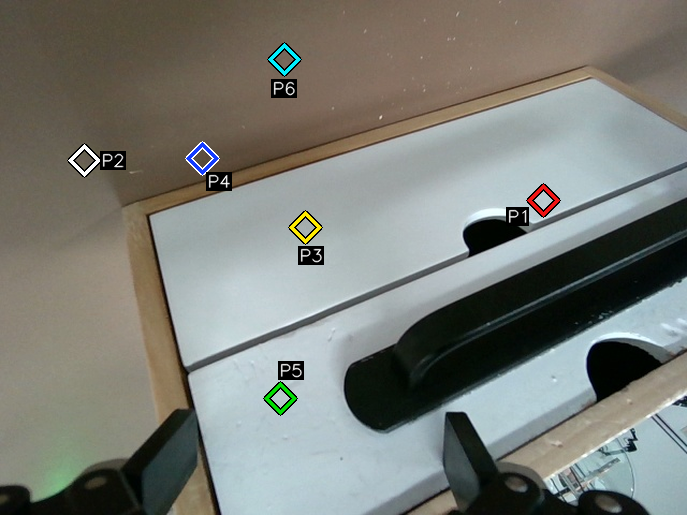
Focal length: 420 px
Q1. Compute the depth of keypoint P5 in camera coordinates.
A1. I'd say 170 mm.

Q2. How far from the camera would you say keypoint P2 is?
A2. I'd say 204 mm.

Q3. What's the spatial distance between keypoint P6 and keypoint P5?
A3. approx 168 mm

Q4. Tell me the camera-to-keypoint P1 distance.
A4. Roughly 235 mm.

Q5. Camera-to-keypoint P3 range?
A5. Roughly 230 mm.

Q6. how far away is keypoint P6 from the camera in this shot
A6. I'd say 216 mm.

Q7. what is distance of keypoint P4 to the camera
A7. Keypoint P4 sits about 233 mm away.

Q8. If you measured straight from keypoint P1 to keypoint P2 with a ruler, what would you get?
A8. Straight line: 244 mm.

